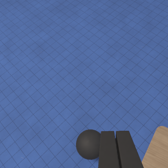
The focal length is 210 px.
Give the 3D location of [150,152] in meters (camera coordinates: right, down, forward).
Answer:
(0.132, 0.135, 0.414)

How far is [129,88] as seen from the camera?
0.488 metres

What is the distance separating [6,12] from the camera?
0.682 m

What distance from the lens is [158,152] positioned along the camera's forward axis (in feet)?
1.349

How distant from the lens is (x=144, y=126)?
441mm

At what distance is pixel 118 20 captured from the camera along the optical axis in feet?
1.959

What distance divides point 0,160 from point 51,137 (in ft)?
0.374

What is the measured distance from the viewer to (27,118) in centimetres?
49.0

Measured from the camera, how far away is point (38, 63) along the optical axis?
56.2 centimetres

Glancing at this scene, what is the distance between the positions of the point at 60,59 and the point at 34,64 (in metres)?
0.071

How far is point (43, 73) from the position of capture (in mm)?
545

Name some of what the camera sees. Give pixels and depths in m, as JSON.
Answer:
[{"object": "ball", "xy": [88, 144], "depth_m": 0.385}]

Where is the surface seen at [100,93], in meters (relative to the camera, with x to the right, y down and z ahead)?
(0.040, 0.022, 0.493)
